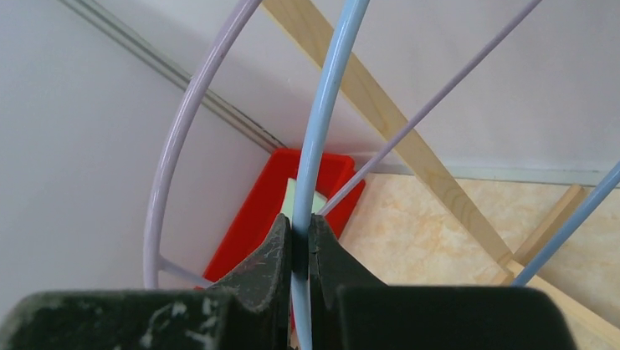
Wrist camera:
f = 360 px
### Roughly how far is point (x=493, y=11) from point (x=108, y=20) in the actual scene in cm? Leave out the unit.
67.7

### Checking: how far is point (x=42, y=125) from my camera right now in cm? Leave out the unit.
65.5

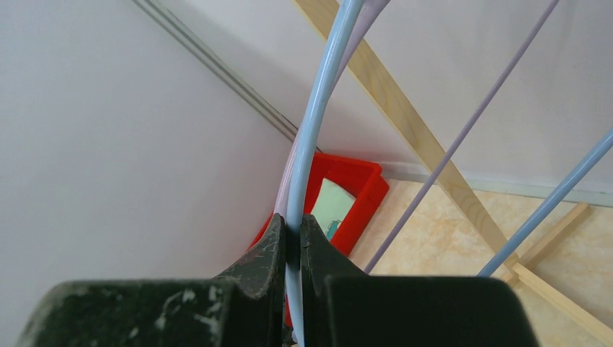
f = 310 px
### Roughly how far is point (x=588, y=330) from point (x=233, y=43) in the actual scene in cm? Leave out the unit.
75.6

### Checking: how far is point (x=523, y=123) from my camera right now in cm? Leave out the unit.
45.1

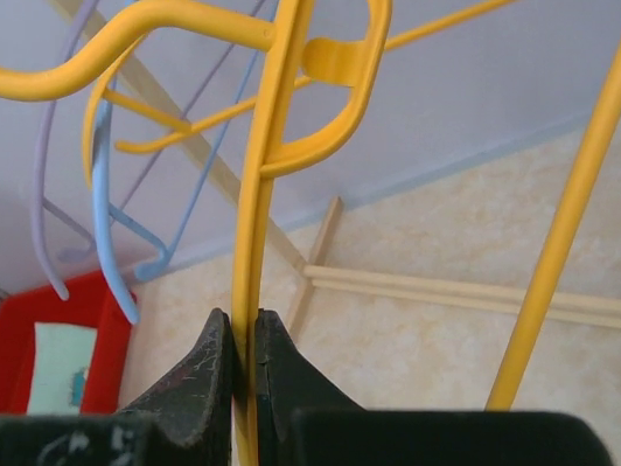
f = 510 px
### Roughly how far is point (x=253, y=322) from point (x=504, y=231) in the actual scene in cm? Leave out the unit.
58.5

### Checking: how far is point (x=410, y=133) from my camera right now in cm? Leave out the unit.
71.0

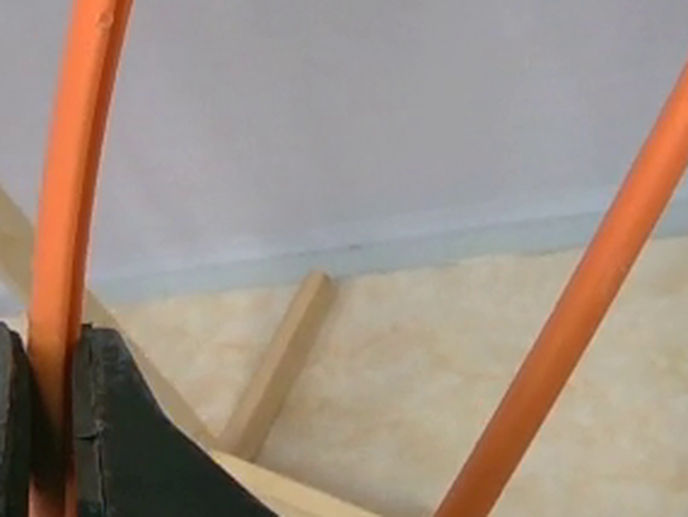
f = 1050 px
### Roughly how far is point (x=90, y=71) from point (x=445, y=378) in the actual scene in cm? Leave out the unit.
50.4

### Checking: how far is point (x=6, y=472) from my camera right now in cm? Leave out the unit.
9.1

